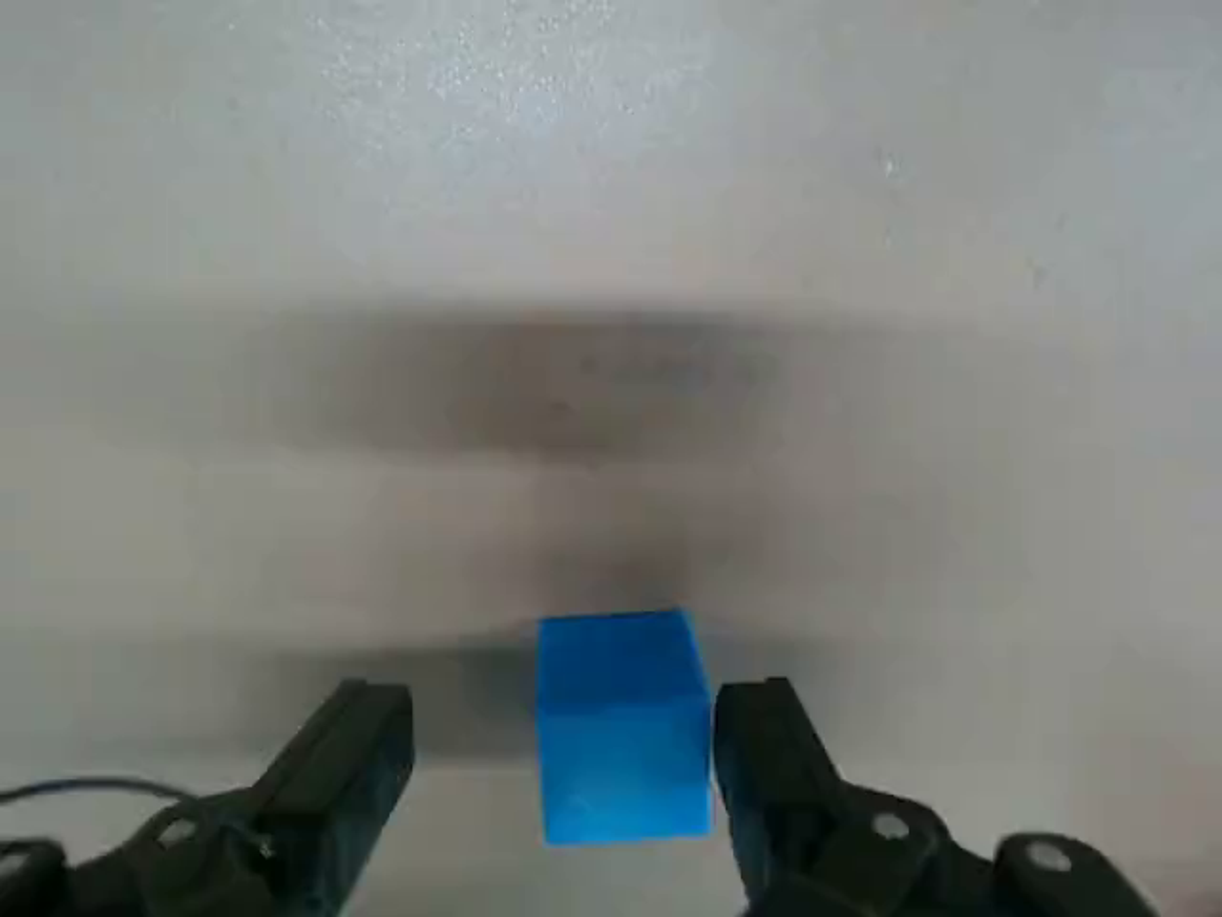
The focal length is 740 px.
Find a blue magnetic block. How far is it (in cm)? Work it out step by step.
Position in the image: (621, 726)
Edge pixels: (617, 613), (631, 842)
Apparent size = sqrt((631 - 617)^2 + (842 - 613)^2) = 229 px
Actual size ≈ 4.8 cm
Depth = focal length * actual size / apparent size = 740 * 4.8 / 229 = 15.5 cm
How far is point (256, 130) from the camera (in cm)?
13.7
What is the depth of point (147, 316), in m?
0.146
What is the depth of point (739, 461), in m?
0.164
